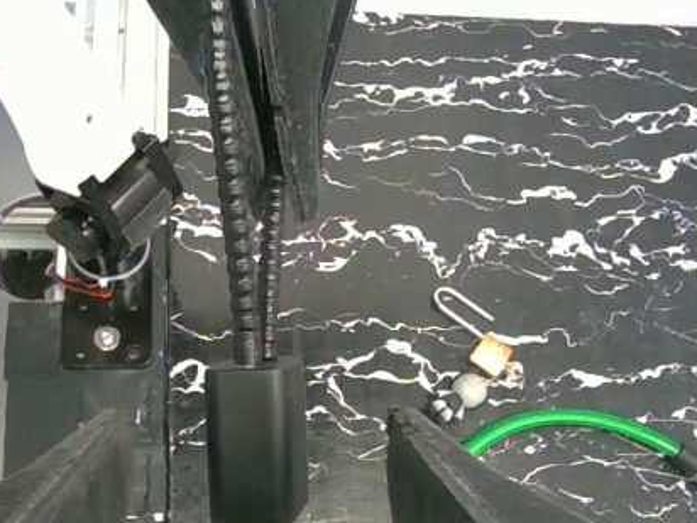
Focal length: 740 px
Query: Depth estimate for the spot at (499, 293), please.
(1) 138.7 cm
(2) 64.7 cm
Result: (2)
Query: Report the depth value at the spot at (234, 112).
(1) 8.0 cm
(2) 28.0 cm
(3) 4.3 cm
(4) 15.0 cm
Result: (4)
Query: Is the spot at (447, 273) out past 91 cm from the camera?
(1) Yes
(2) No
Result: (2)
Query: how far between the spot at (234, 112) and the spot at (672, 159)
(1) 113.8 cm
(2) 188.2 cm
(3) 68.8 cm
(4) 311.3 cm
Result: (3)
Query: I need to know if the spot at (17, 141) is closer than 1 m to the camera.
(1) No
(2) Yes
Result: (2)
